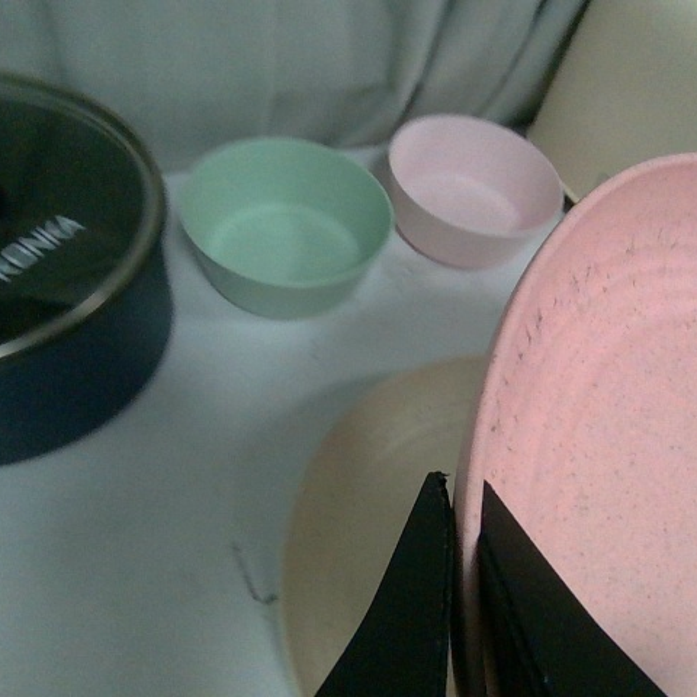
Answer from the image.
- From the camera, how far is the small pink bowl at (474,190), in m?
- Close to 0.436 m.
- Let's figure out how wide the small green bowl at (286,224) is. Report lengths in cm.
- Approximately 11.7 cm.
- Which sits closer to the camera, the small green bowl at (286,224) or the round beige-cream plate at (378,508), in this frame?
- It looks like the round beige-cream plate is nearer.
